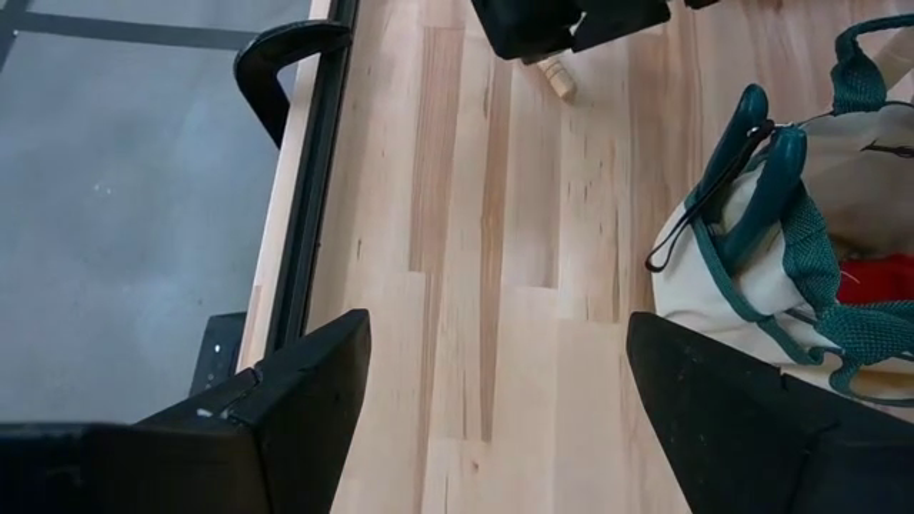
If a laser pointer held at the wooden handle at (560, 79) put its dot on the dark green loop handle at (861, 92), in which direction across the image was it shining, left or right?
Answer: right
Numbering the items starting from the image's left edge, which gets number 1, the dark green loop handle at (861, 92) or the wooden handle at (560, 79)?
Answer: the wooden handle
